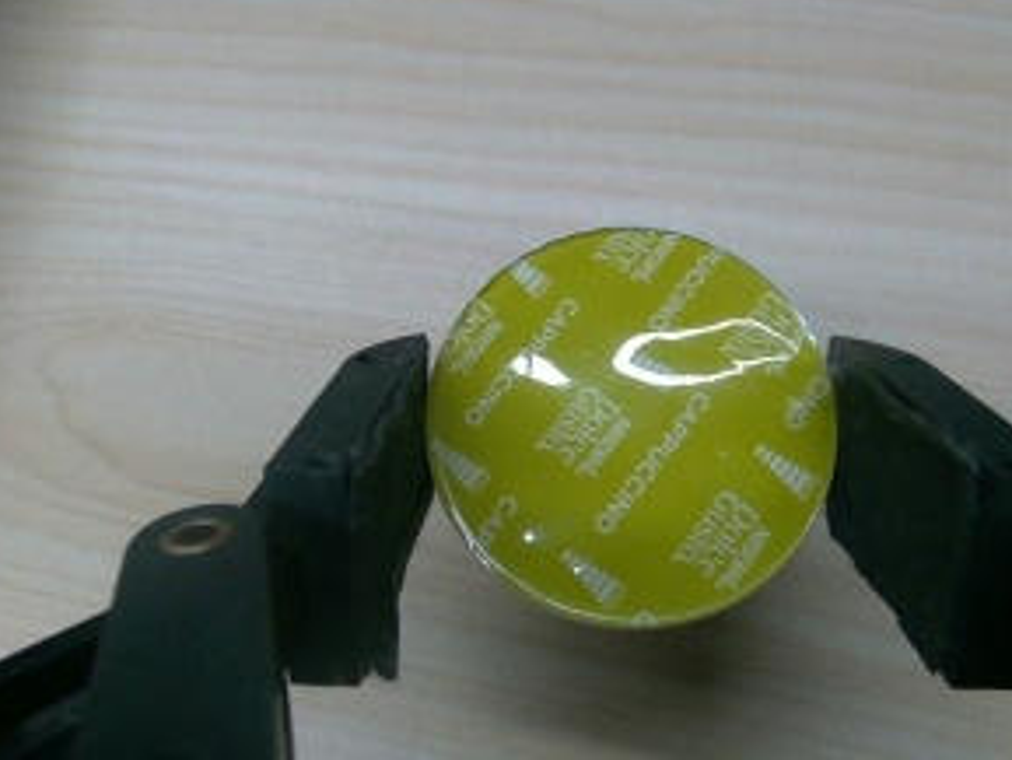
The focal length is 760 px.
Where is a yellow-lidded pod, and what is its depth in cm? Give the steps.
Pixel: (628, 415)
Edge pixels: (428, 427), (835, 427)
Size in the image = 835 - 428 = 407 px
Actual size ≈ 4.6 cm
Depth = focal length * actual size / size in the image = 760 * 4.6 / 407 = 8.6 cm
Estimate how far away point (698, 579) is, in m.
0.080
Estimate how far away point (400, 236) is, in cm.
15.5
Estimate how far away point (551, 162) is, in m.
0.159
